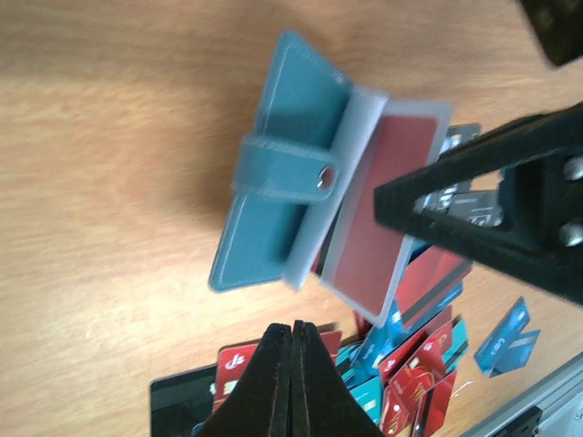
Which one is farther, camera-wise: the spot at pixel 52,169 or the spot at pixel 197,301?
The spot at pixel 197,301

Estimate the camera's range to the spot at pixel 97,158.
Around 5.5 inches

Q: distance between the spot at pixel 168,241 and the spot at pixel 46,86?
Around 3.0 inches

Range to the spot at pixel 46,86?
Around 4.9 inches

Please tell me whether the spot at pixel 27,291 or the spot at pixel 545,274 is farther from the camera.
The spot at pixel 27,291

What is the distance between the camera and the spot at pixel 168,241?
Around 6.5 inches

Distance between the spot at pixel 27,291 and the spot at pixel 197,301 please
Around 2.9 inches

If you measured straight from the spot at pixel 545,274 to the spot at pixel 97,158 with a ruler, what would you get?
Around 6.6 inches

